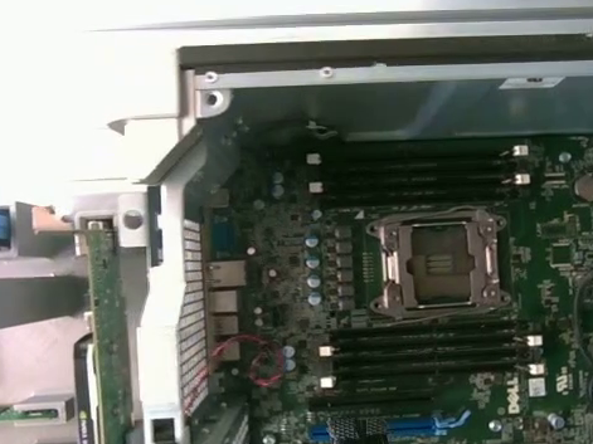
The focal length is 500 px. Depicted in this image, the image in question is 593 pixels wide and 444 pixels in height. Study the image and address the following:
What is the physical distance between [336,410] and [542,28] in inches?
13.17

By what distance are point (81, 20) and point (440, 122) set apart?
0.943 feet

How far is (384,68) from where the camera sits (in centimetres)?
21.7

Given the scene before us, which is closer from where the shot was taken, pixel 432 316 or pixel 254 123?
pixel 254 123

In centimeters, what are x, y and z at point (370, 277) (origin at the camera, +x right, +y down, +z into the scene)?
(5.4, 4.0, 35.6)

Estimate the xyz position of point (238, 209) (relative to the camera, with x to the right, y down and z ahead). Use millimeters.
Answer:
(-41, -9, 365)

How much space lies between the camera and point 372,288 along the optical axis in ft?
1.17

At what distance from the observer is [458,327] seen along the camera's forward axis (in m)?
0.35

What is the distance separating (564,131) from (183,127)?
279 mm

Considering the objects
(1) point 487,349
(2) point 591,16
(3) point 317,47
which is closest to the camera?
(3) point 317,47

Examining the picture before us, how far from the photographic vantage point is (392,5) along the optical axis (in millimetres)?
392

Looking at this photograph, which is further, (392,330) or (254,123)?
(392,330)

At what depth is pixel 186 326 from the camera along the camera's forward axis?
0.28 meters

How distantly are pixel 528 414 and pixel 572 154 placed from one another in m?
0.20

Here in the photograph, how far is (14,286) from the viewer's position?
0.31m

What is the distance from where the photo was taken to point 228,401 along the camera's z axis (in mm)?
335

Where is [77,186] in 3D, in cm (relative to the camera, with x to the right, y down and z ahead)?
(-16.6, -2.6, 39.3)

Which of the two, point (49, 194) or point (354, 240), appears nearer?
point (354, 240)

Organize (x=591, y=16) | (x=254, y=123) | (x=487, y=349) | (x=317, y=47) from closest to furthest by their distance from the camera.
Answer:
(x=317, y=47) → (x=254, y=123) → (x=487, y=349) → (x=591, y=16)

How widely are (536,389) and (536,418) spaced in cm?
2.1

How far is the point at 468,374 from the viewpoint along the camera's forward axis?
13.59 inches

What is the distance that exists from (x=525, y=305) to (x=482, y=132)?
130 millimetres

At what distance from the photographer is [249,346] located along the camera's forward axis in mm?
354
